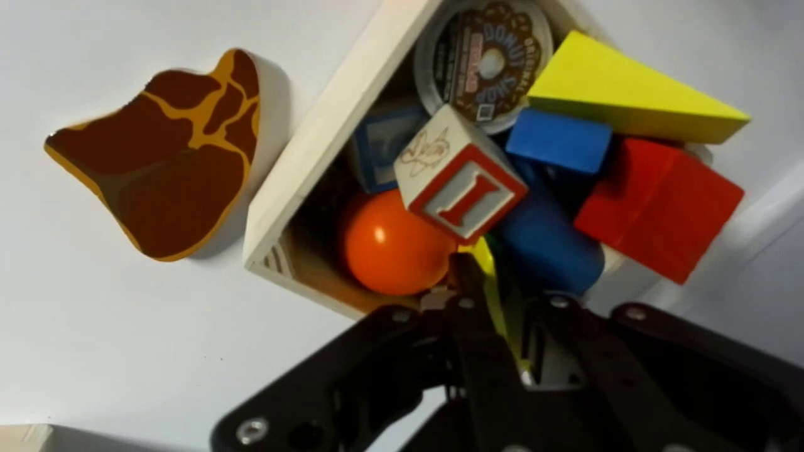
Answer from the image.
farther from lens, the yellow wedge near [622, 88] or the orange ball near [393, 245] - The orange ball
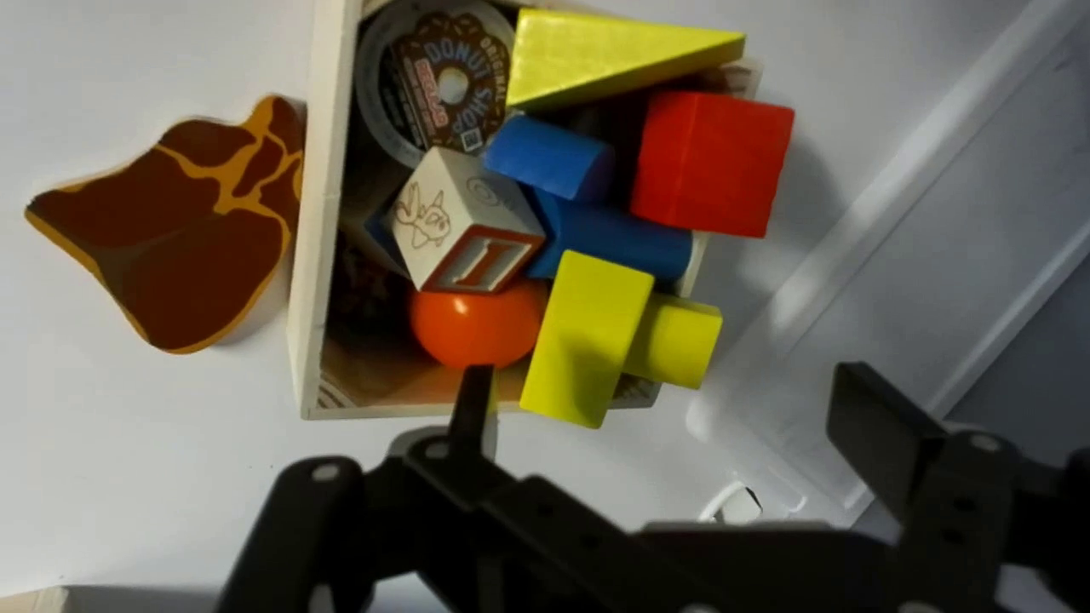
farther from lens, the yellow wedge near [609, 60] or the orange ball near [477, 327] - The orange ball
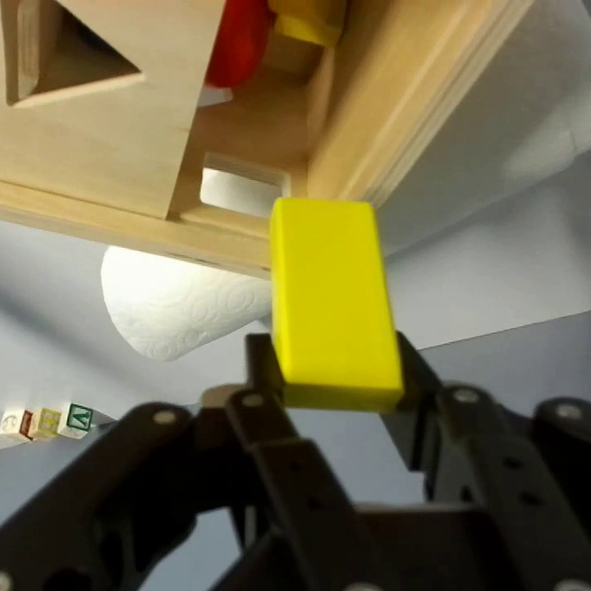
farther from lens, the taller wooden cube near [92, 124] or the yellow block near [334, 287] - The taller wooden cube
